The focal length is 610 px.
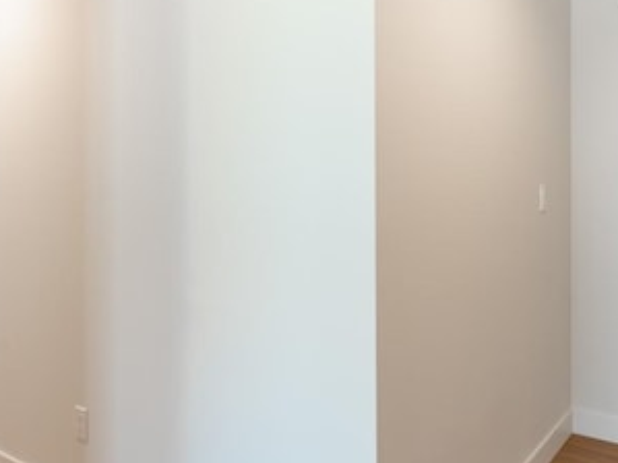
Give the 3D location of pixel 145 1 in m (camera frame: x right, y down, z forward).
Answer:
(-0.54, -0.77, 1.99)

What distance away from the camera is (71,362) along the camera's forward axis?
7.84ft

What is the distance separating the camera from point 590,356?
9.77 feet

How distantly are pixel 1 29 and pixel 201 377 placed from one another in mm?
1724

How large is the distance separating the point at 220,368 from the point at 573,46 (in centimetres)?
229

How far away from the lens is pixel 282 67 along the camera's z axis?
1.65m

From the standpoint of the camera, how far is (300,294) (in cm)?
168

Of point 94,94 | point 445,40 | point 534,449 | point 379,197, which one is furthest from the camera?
point 534,449

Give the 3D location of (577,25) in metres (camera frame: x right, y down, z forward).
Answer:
(1.34, -1.03, 2.85)

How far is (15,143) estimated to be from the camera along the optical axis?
8.36 feet

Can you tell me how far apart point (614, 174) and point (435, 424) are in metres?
1.70

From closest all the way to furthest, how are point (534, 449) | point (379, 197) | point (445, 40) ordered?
point (379, 197), point (445, 40), point (534, 449)

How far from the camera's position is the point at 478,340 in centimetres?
210

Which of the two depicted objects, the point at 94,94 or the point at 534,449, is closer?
the point at 94,94

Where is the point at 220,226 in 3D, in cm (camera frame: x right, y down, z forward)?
(-26, -2, 184)

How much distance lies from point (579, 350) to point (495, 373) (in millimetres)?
1033

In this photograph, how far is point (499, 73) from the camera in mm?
2155

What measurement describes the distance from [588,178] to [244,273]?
1950 mm

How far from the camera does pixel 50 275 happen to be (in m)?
2.44

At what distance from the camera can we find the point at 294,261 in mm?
1680

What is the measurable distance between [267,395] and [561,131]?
1.92m

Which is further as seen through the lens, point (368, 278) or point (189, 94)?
point (189, 94)

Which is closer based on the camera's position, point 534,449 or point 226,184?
point 226,184
